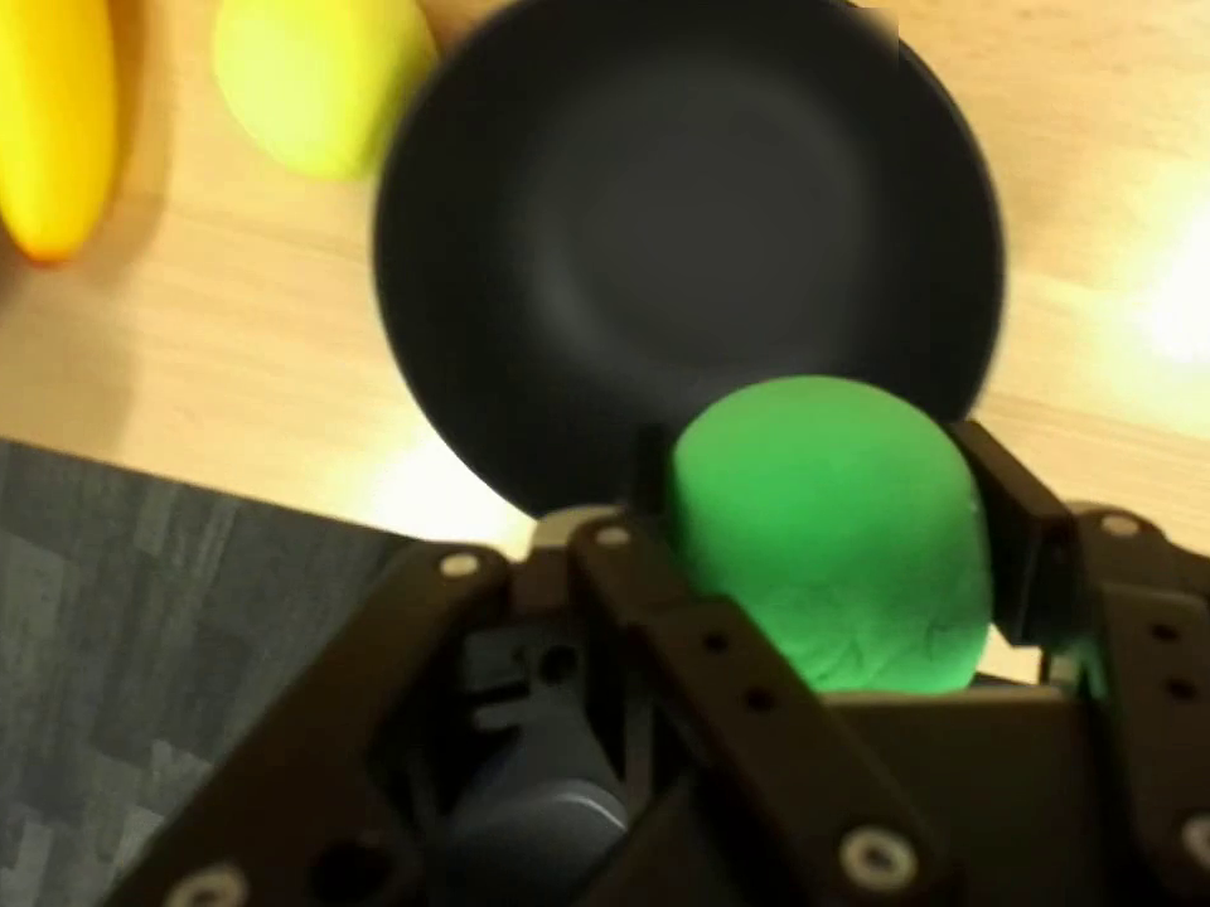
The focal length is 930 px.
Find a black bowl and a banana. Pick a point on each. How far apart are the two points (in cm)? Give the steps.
Black bowl: at (687, 212), depth ≈ 31.0 cm
Banana: at (38, 42), depth ≈ 29.4 cm
Offset in the image plane ≈ 21.2 cm
Depth offset = 31.0 − 29.4 = 1.6 cm
Distance = √(offset in the image plane² + depth offset²) = √(21.2² + 1.6²) = 21.3 cm
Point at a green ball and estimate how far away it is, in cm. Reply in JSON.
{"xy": [827, 512], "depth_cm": 13.2}
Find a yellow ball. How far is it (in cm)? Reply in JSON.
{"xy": [323, 61], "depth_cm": 26.2}
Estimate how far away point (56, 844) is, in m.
1.865
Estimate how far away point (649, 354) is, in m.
0.336
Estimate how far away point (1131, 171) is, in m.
0.283
